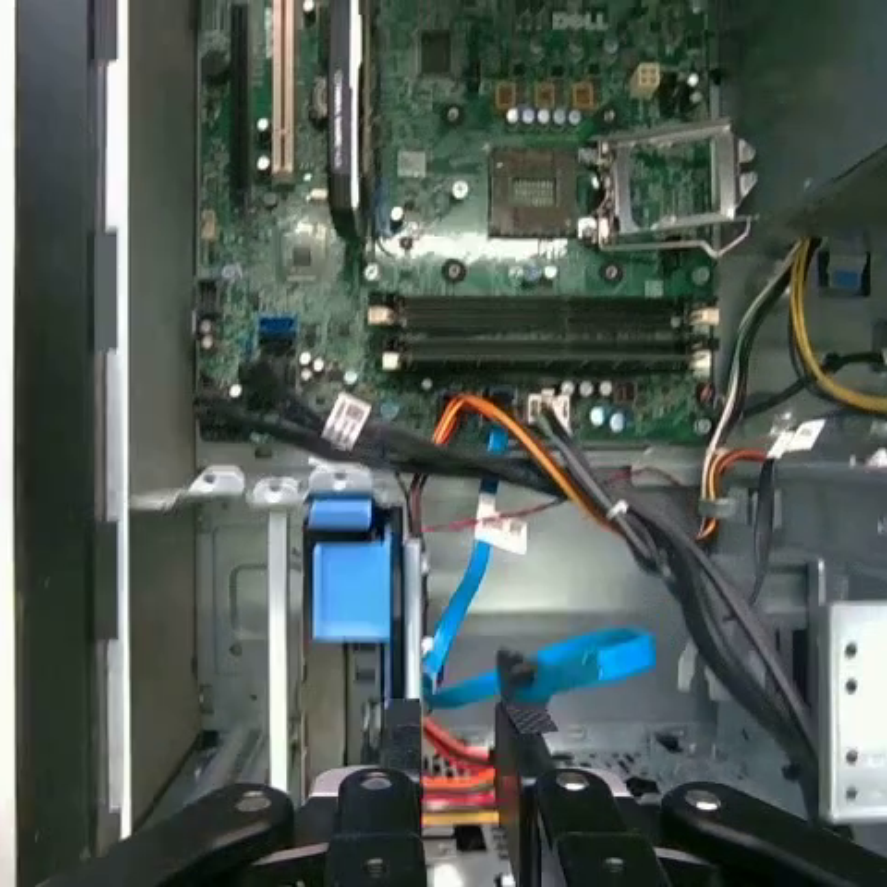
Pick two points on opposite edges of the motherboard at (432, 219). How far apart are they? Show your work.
True size: about 24.2 cm
Endpoints: (200, 216), (724, 223)
Size in pixels = sqrt((724 - 200)^2 + (223 - 216)^2) = 524 px
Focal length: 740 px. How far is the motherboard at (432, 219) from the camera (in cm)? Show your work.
Depth = focal length * true size / size in pixels = 740 * 24.2 / 524 = 34.2 cm
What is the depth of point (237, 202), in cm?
34.7
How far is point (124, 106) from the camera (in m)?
0.19
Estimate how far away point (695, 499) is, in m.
0.35
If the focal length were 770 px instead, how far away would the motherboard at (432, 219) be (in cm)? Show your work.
Depth = focal length * true size / size in pixels = 770 * 24.2 / 524 = 35.6 cm
